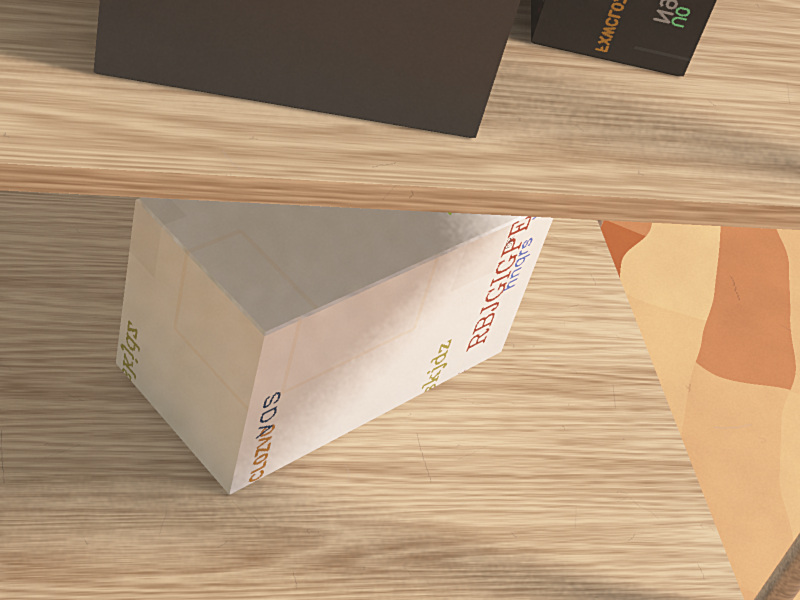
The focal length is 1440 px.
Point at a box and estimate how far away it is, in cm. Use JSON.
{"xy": [308, 317], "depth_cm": 43.2}
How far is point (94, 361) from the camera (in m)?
0.50
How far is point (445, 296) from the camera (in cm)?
48.6
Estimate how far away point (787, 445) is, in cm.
55.9
